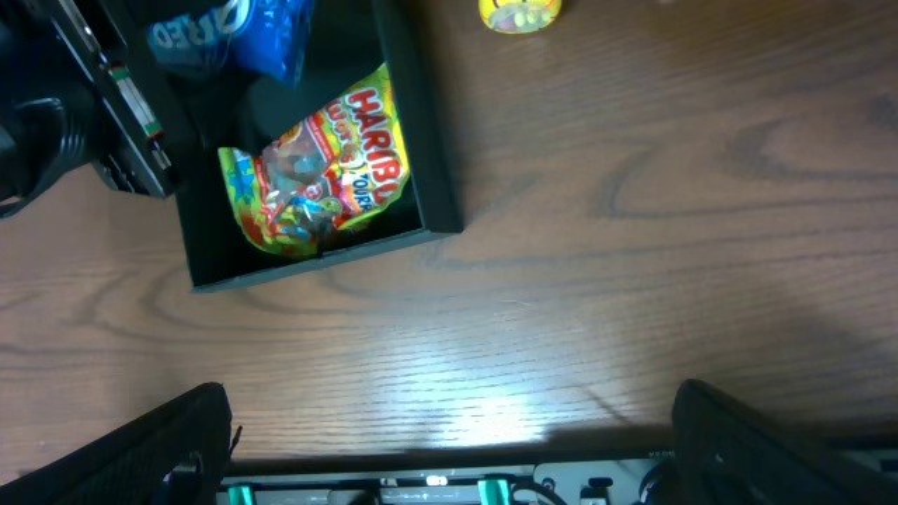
**Question:** Up or down in my own frame, to aim at the blue Oreo packet?
(A) down
(B) up
**Answer:** (B) up

**Question:** left/right distance from the fingertips to the blue Oreo packet
(A) left: 11.3 centimetres
(B) right: 11.3 centimetres
**Answer:** (A) left: 11.3 centimetres

**Question:** How far does the TCP still need to travel forward to reach the level of the blue Oreo packet?
(A) 5.0 centimetres
(B) 10.3 centimetres
(C) 21.4 centimetres
**Answer:** (C) 21.4 centimetres

